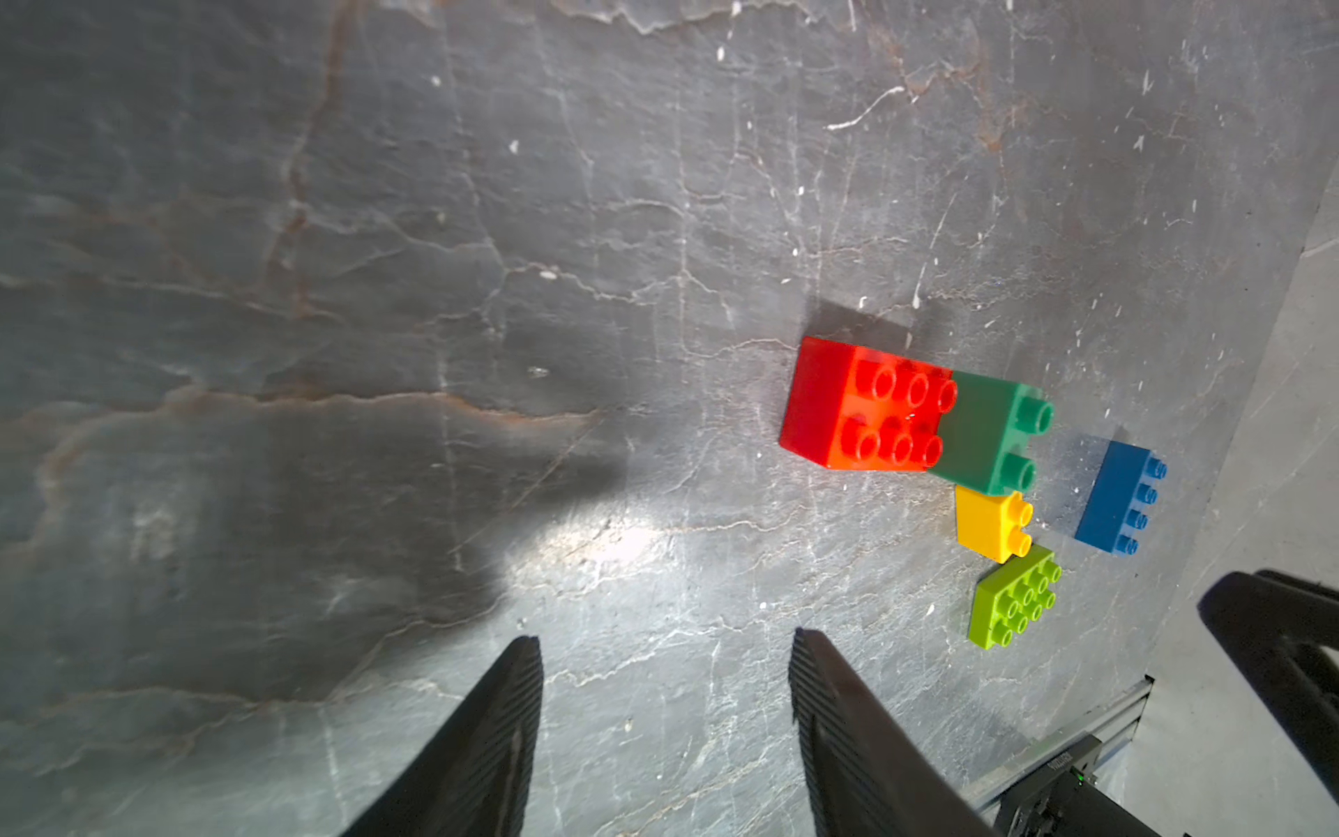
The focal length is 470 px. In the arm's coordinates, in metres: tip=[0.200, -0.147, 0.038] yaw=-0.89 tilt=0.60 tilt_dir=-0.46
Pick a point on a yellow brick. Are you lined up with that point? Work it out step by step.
Yellow brick: pixel (992, 518)
Spot straight below the gripper: (605, 590)
Offset right in the image: about 0.167 m
Offset up in the image: about -0.017 m (as if seen from straight overhead; perspective puts the point's pixel above the landing spot)
Image right, in the arm's axes = (cos(yaw), sin(yaw)) = (cos(-0.89), sin(-0.89)) = (0.629, -0.777)
Image up, in the arm's axes = (-sin(yaw), cos(yaw)) = (0.777, 0.629)
Move = offset right * image right + offset up * image up = 0.167 * (0.629, -0.777) + (-0.017) * (0.777, 0.629) = (0.092, -0.140) m
Target = tip + move = (0.200, -0.147) + (0.092, -0.140) = (0.292, -0.287) m
Length of the move = sqrt(0.092^2 + (-0.140)^2) = 0.168 m
Lined up (within 0.02 m)? 0.168 >= 0.02, so no
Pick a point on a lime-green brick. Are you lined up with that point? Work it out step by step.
Lime-green brick: pixel (1015, 597)
Spot straight below the gripper: (605, 590)
Offset right in the image: about 0.223 m
Offset up in the image: about -0.075 m
Image right, in the arm's axes = (cos(yaw), sin(yaw)) = (cos(-0.89), sin(-0.89)) = (0.629, -0.777)
Image up, in the arm's axes = (-sin(yaw), cos(yaw)) = (0.777, 0.629)
Move = offset right * image right + offset up * image up = 0.223 * (0.629, -0.777) + (-0.075) * (0.777, 0.629) = (0.082, -0.220) m
Target = tip + move = (0.200, -0.147) + (0.082, -0.220) = (0.282, -0.367) m
Length of the move = sqrt(0.082^2 + (-0.220)^2) = 0.235 m
Lined up (within 0.02 m)? 0.235 >= 0.02, so no
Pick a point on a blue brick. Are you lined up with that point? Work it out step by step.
Blue brick: pixel (1132, 472)
Spot straight below the gripper: (605, 590)
Offset right in the image: about 0.343 m
Offset up in the image: about -0.034 m (as if seen from straight overhead; perspective puts the point's pixel above the landing spot)
Image right, in the arm's axes = (cos(yaw), sin(yaw)) = (cos(-0.89), sin(-0.89)) = (0.629, -0.777)
Image up, in the arm's axes = (-sin(yaw), cos(yaw)) = (0.777, 0.629)
Move = offset right * image right + offset up * image up = 0.343 * (0.629, -0.777) + (-0.034) * (0.777, 0.629) = (0.189, -0.288) m
Target = tip + move = (0.200, -0.147) + (0.189, -0.288) = (0.389, -0.435) m
Length of the move = sqrt(0.189^2 + (-0.288)^2) = 0.344 m
Lined up (within 0.02 m)? 0.344 >= 0.02, so no
